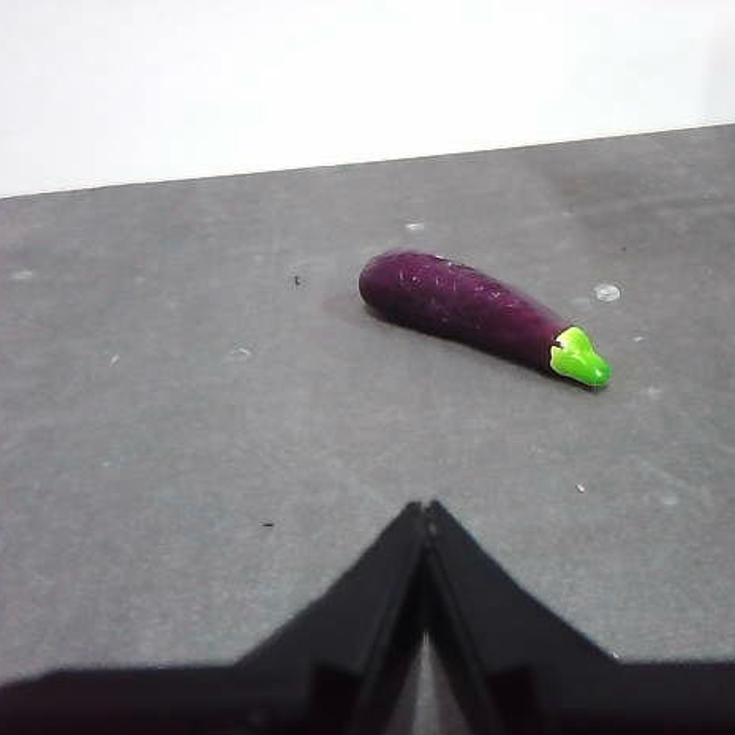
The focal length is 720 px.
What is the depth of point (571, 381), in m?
0.373
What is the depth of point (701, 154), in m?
0.664
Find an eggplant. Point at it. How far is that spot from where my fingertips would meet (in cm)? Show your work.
Where the fingertips would meet: at (428, 552), depth ≈ 12.3 cm
Eggplant: at (478, 310), depth ≈ 38.8 cm
Forward = object depth - fingertip depth = 38.8 - 12.3 = 26.5 cm
Right of the fingertips ≈ 2.9 cm
Down from the fingertips ≈ -6.7 cm
Total distance = √(forward² + right² + down²) = √(26.5² + 2.9² + (-6.7)²) = 27.5 cm
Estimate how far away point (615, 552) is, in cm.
27.5
